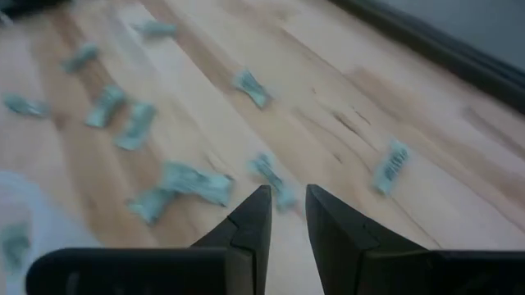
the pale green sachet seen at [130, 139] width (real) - 2.5 cm
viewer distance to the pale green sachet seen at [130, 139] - 27.7 cm
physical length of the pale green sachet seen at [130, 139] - 5.6 cm
